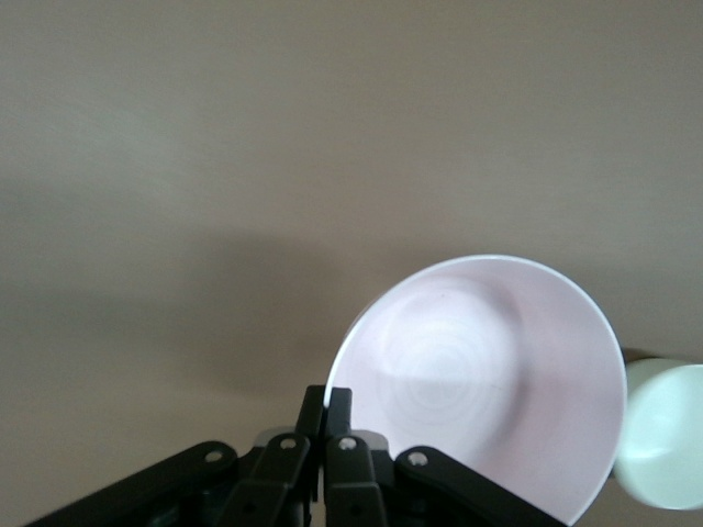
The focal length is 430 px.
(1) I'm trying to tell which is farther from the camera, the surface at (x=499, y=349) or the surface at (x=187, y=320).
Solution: The surface at (x=187, y=320) is deeper.
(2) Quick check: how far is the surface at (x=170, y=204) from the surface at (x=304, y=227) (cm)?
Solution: Somewhere around 9.5 centimetres.
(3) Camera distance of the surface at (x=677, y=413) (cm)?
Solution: The depth is 33.8 centimetres.
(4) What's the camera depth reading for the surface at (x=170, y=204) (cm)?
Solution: 29.9 centimetres.
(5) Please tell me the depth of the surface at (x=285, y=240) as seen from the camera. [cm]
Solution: Approximately 31.0 centimetres.
